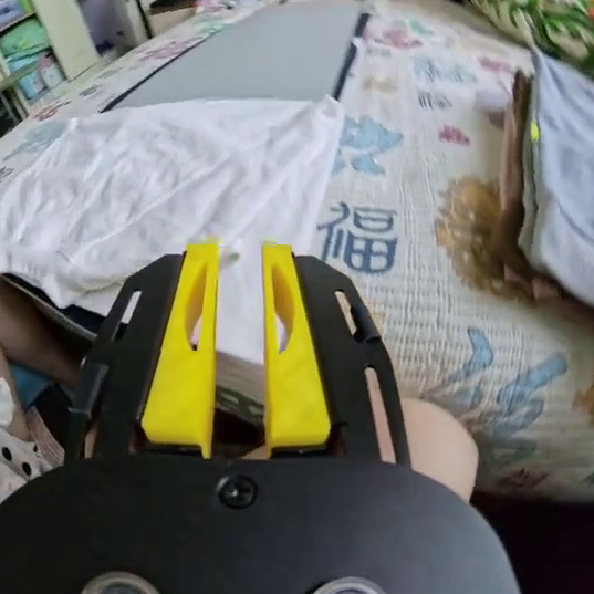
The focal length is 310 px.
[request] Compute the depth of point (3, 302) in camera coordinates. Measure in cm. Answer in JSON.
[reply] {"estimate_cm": 50.3}
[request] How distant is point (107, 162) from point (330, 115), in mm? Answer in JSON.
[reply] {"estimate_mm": 429}
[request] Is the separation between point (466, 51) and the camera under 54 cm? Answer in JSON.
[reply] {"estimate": false}
